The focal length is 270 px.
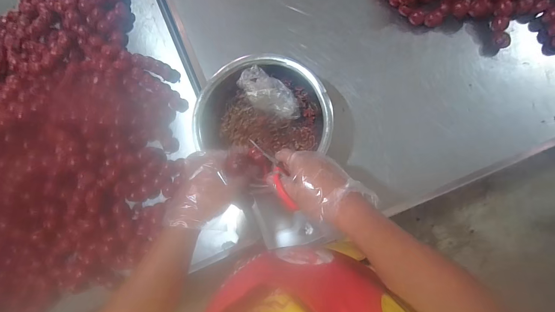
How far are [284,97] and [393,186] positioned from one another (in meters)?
0.314

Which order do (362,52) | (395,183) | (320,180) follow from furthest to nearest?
1. (362,52)
2. (395,183)
3. (320,180)

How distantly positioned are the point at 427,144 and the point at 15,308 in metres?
1.091

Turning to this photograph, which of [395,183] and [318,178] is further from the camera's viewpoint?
[395,183]

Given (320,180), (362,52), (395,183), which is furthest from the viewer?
(362,52)

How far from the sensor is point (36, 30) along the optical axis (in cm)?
72.3

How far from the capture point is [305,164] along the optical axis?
423 mm

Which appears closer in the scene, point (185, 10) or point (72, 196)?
point (72, 196)

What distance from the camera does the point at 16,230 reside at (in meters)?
0.615

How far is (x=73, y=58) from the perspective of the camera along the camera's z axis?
70.6 centimetres

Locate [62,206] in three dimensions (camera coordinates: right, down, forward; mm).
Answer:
(-499, 118, 625)

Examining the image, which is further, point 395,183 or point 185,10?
point 185,10

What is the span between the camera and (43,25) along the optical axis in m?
0.724

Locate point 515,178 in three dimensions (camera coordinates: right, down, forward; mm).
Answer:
(1159, 107, 1309)

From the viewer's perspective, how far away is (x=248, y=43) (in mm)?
715

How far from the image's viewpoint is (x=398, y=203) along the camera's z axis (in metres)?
0.591

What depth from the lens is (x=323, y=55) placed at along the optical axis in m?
0.690

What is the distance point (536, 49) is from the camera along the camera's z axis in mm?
610

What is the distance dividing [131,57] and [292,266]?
2.136 ft

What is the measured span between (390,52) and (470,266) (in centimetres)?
123.8

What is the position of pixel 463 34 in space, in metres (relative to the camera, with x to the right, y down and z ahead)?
(0.441, -0.286, 0.637)

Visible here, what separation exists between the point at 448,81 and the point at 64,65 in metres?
0.963

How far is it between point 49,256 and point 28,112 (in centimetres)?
35.3
